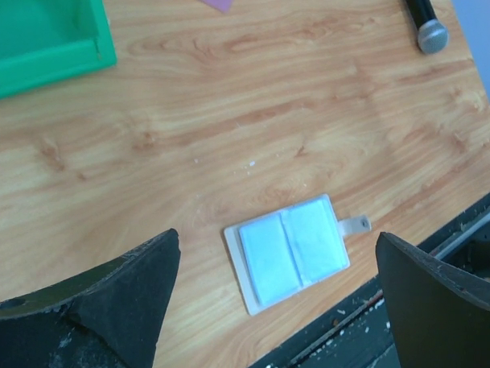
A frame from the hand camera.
Is the gripper currently to the right of the green bin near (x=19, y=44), so that it must move left? (yes/no)
=> yes
Robot self-check: advance 0.41 meters in gripper direction; still short of the green bin? (yes/no)
=> no
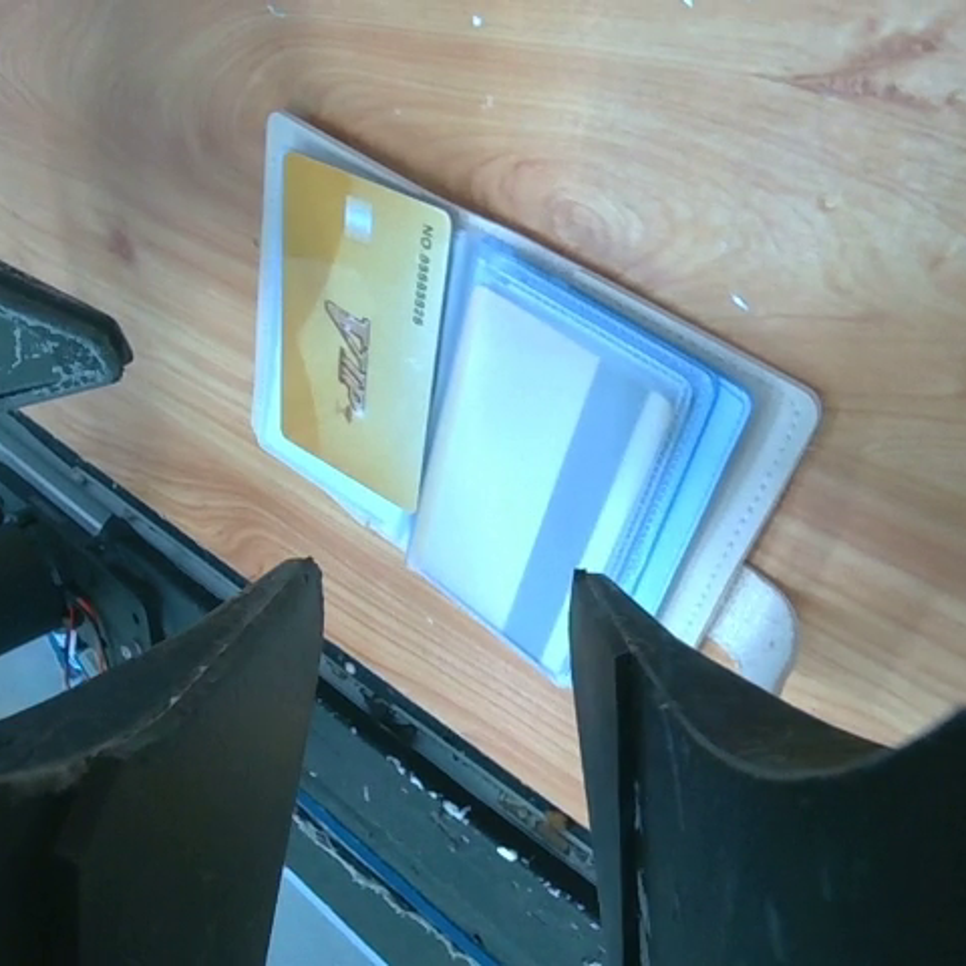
Is the gripper currently to the right of the yellow card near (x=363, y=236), so that it must move left? (yes/no)
=> yes
Robot self-check: advance 0.06 meters in gripper direction; still short of the yellow card? (yes/no)
=> yes
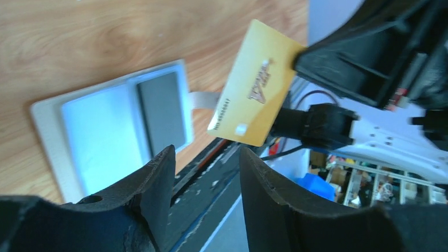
Is the gripper currently to the right of the yellow-gold card, so that it must move left? (yes/no)
=> no
Robot self-check: advance 0.09 meters in gripper direction; still short of the yellow-gold card? (yes/no)
=> no
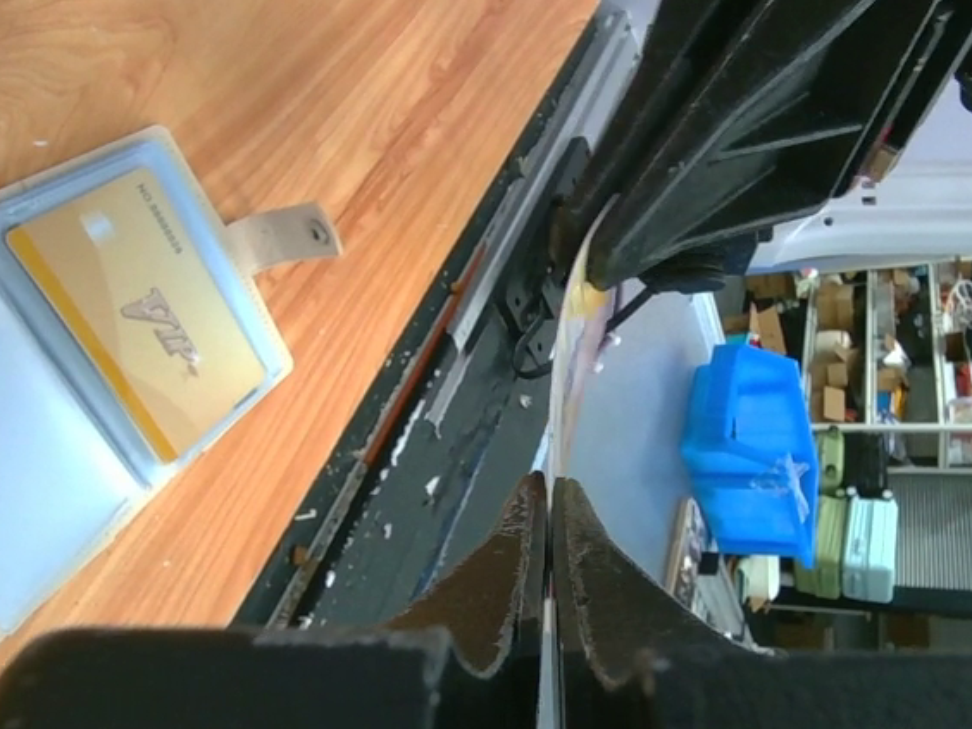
Is the gripper currently to the right of the card holder near (x=42, y=362), so that it must move left? (yes/no)
=> yes
Robot self-check: advance 0.08 meters in gripper direction; still short of the card holder near (x=42, y=362)? (yes/no)
=> no
